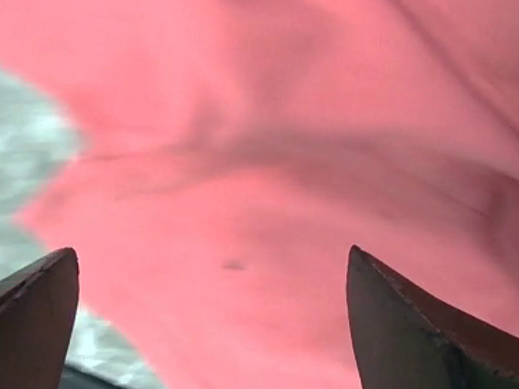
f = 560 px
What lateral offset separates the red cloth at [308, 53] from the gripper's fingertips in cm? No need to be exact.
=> 3 to the right
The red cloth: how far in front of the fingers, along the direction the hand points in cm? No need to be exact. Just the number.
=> 7
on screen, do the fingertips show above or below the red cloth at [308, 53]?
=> below
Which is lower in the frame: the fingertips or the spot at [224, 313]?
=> the spot at [224, 313]
